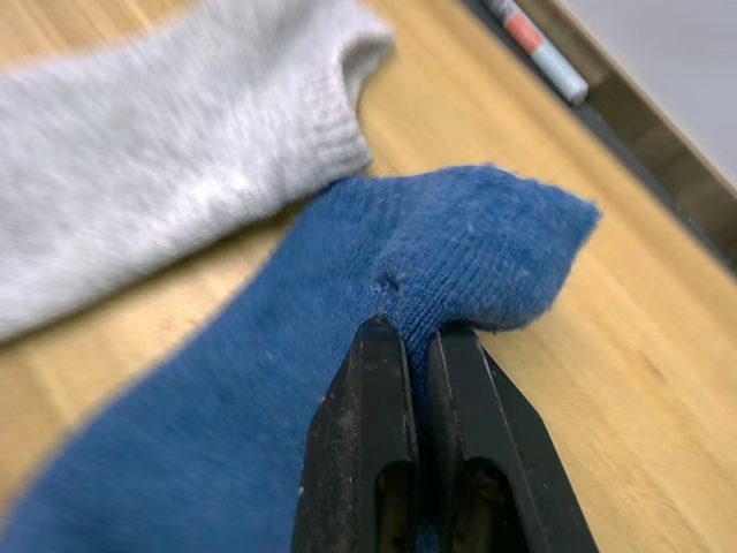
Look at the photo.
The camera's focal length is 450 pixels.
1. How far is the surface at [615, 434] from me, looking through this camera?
Approximately 15.3 centimeters.
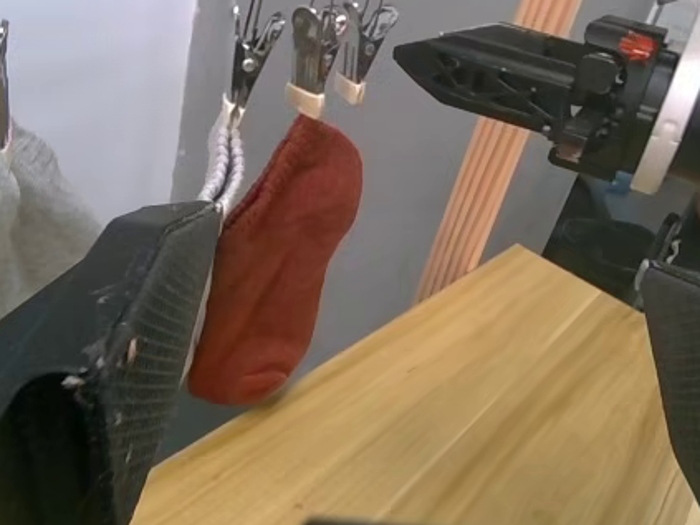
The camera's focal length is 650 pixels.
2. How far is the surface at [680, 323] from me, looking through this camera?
Approximately 9.1 centimeters.
